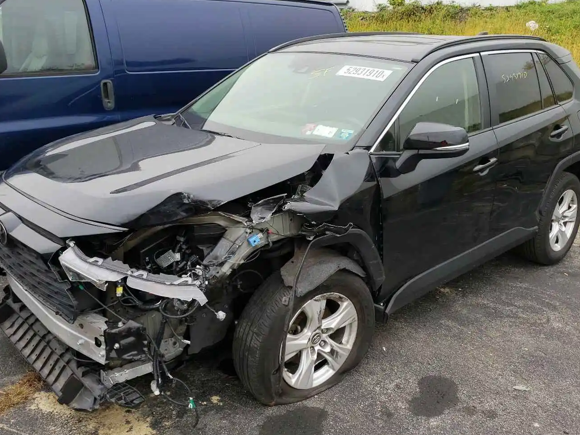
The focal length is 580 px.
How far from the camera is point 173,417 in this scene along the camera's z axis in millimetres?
2889

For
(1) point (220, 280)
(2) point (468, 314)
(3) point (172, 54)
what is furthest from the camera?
(3) point (172, 54)

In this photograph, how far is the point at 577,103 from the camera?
4558 mm

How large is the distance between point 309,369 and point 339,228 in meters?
0.77

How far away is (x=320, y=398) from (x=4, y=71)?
3.21 metres

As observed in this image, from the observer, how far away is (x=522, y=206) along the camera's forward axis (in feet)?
13.5

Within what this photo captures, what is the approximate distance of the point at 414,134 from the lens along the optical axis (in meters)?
3.08

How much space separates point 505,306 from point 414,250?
3.97 feet

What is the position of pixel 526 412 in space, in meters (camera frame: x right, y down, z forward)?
(1.24, 1.02, 3.01)

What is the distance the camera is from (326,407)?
9.87ft

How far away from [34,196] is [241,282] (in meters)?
1.07

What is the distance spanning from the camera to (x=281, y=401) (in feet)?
9.67

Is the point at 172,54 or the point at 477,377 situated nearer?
the point at 477,377

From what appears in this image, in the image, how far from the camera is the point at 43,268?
254 centimetres

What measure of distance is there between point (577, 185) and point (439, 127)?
7.64ft

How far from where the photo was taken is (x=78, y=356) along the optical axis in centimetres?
276

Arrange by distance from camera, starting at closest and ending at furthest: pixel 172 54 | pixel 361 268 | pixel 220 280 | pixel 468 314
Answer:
pixel 220 280 < pixel 361 268 < pixel 468 314 < pixel 172 54

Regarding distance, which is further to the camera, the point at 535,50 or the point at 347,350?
the point at 535,50

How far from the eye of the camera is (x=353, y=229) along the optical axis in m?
2.95

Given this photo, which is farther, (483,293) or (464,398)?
(483,293)

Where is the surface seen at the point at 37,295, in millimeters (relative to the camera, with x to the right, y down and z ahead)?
(-1178, 363, 2699)

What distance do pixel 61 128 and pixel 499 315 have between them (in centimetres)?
355

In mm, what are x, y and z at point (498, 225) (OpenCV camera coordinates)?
(1436, 54, 3959)
